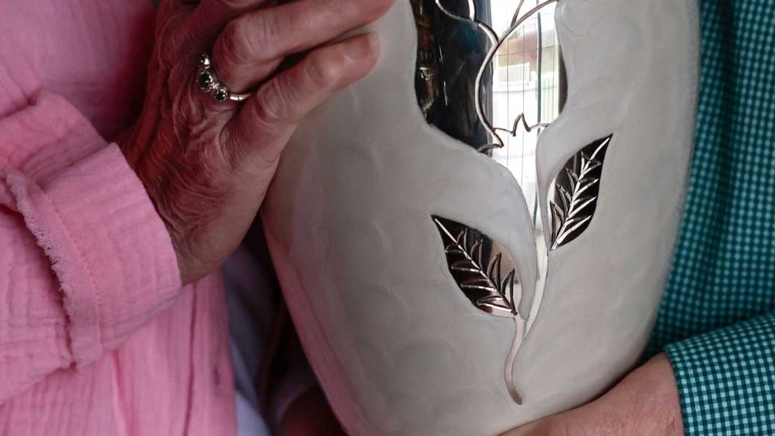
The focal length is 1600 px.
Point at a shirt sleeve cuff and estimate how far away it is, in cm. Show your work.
Location: (81, 221)
Opposite edges: (22, 109), (140, 324)
Size in pixels = sqrt((140 - 22)^2 + (324 - 109)^2) = 245 px
Actual size: about 9.3 cm
Distance = focal length * actual size / size in pixels = 1600 * 9.3 / 245 = 60.7 cm
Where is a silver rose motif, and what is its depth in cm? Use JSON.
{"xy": [501, 104], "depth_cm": 54.7}
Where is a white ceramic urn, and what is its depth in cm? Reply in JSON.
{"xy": [487, 126], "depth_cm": 54.9}
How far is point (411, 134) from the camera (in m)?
0.551
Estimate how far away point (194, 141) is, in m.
0.590
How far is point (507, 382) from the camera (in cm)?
58.9
